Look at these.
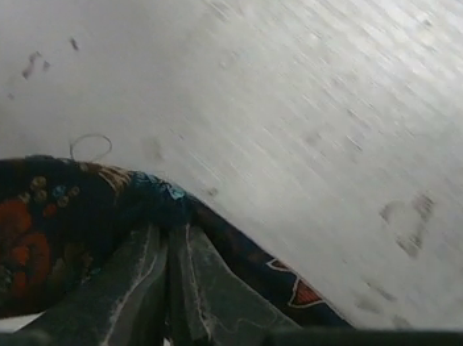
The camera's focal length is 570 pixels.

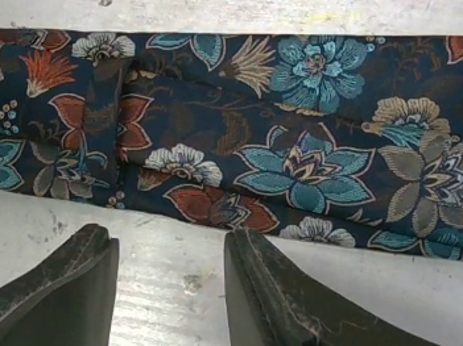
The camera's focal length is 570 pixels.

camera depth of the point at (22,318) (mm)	80
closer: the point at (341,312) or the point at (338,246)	point at (341,312)
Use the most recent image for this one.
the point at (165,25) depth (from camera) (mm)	206
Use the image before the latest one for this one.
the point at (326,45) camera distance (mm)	143
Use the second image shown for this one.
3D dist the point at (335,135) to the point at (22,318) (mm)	129
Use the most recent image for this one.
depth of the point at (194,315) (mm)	200
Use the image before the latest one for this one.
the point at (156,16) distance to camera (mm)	156
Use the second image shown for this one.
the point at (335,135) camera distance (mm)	188
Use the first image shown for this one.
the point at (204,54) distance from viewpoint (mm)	152
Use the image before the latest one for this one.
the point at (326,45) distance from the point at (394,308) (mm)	65
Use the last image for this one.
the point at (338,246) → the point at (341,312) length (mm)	106
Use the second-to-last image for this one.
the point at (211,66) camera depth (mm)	152
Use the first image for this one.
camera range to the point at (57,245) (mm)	110
